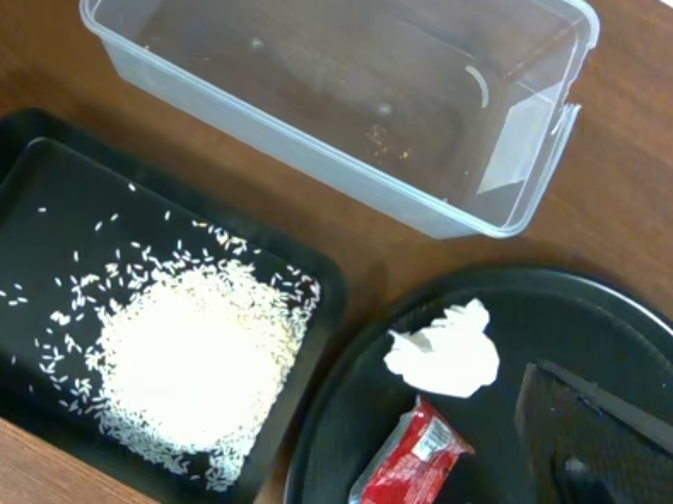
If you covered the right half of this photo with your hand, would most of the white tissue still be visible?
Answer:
no
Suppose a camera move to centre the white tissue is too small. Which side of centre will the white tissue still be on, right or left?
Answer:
right
